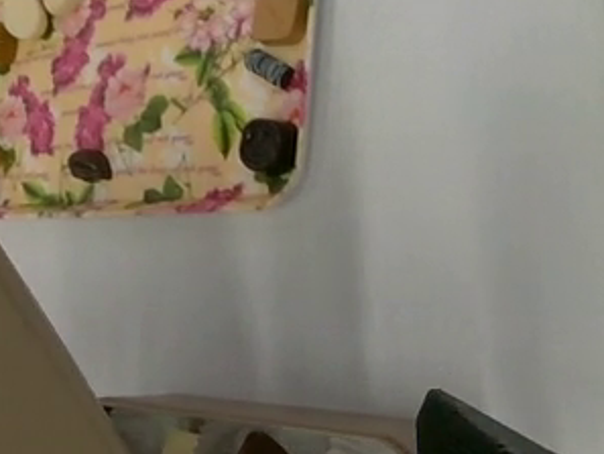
Let's figure out how wide the chocolate near (269,143) is. In cm, please. Roughly is fine. Digits only.
Answer:
3
Could you estimate how far the chocolate near (269,143) is from the camera in cm? Roughly is fine. Digits only.
Answer:
37
